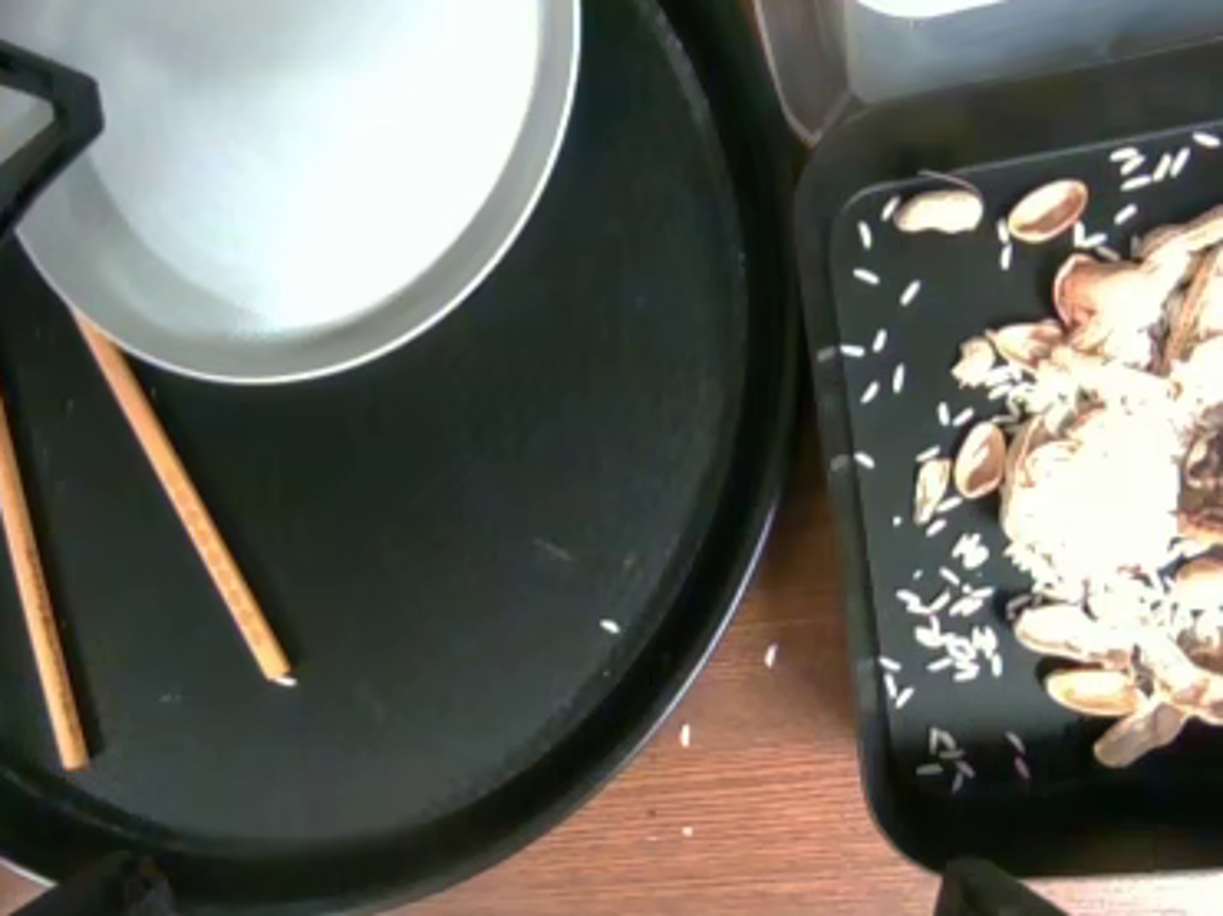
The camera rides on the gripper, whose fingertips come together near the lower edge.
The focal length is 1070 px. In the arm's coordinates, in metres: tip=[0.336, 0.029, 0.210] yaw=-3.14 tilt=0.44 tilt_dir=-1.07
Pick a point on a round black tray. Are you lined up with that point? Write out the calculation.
Round black tray: at (496, 492)
Going straight down, the gripper lands at: (705, 619)
Gap right in the picture ≈ -0.063 m
Gap up in the picture ≈ 0.033 m
Picture right, in the arm's axes = (cos(yaw), sin(yaw)) = (cos(-3.14), sin(-3.14)) = (-1.000, -0.002)
Picture up, in the arm's axes = (-sin(yaw), cos(yaw)) = (0.002, -1.000)
Move = gap right · picture right + gap up · picture up = -0.063 · (-1.000, -0.002) + 0.033 · (0.002, -1.000) = (0.063, -0.033) m
Goal = tip + move = (0.336, 0.029) + (0.063, -0.033) = (0.399, -0.004) m
Length of the move = √(0.063² + (-0.033)²) = 0.071 m
Lined up (within 0.02 m)? 0.071 ≥ 0.02, so no
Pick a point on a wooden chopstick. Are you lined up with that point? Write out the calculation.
Wooden chopstick: at (28, 565)
Going straight down, the gripper lands at: (705, 619)
Gap right in the picture ≈ -0.221 m
Gap up in the picture ≈ 0.007 m
Picture right, in the arm's axes = (cos(yaw), sin(yaw)) = (cos(-3.14), sin(-3.14)) = (-1.000, -0.002)
Picture up, in the arm's axes = (-sin(yaw), cos(yaw)) = (0.002, -1.000)
Move = gap right · picture right + gap up · picture up = -0.221 · (-1.000, -0.002) + 0.007 · (0.002, -1.000) = (0.221, -0.007) m
Goal = tip + move = (0.336, 0.029) + (0.221, -0.007) = (0.557, 0.022) m
Length of the move = √(0.221² + (-0.007)²) = 0.221 m
Lined up (within 0.02 m)? 0.221 ≥ 0.02, so no
